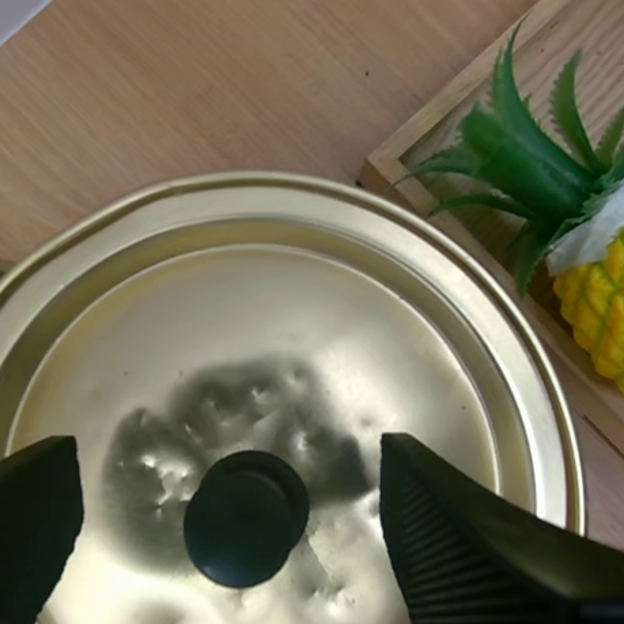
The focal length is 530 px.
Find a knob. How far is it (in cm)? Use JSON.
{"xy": [246, 518], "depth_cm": 10.8}
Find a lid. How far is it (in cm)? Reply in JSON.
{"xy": [249, 326], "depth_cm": 14.0}
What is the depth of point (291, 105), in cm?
22.0
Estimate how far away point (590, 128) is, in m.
0.209
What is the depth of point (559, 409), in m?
0.137
